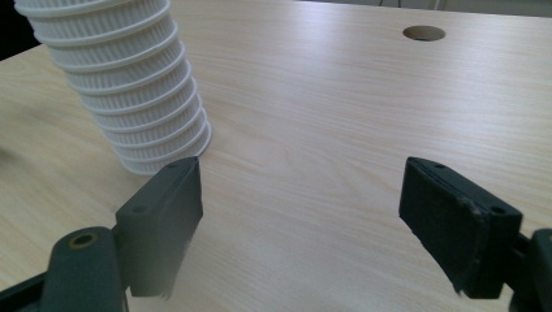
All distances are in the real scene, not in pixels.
- Judging from the image, how far is the spot at 264,25 from the spot at 205,63? Tell me briefly.
- ~5.1 in
- So is the spot at 537,124 further from the camera than 17 in, would you say?
- no
- How far back from the lens is the spot at 76,248? Tell me briefly.
- Maybe 2.3 in.
- The spot at 205,63 — depth? Tell me briefly.
- I'd estimate 13.8 in.
- Estimate the distance between the camera and the spot at 264,25. Tell me briefly.
- Estimated at 16.6 in.
- Depth reading at the spot at 465,251? Tell me briefly.
- 2.8 in.
- Find the distance between the spot at 302,34 and the camera. Tell me briefly.
- Close to 15.1 in.
- Distance of the spot at 372,39 from camera < 6 in?
- no
